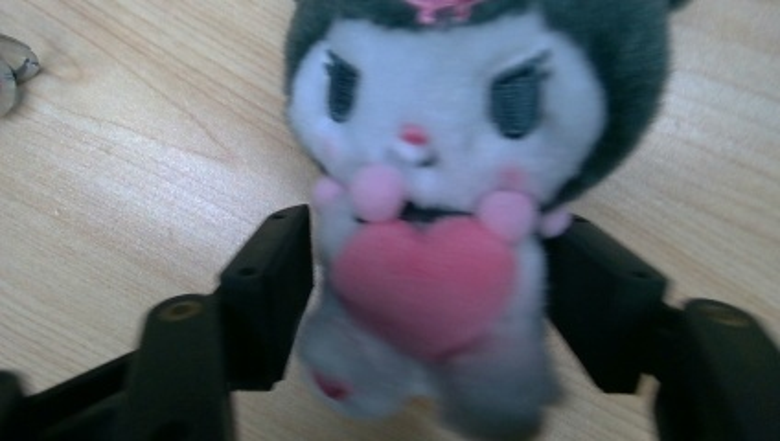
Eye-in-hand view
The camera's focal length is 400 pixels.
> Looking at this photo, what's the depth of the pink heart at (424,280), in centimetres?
That's 7.2 centimetres.
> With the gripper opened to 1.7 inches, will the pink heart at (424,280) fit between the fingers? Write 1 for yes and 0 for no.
1
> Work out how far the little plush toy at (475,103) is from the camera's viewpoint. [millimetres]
Around 69 millimetres.
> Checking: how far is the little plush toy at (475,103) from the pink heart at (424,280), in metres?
Estimated: 0.032 metres.
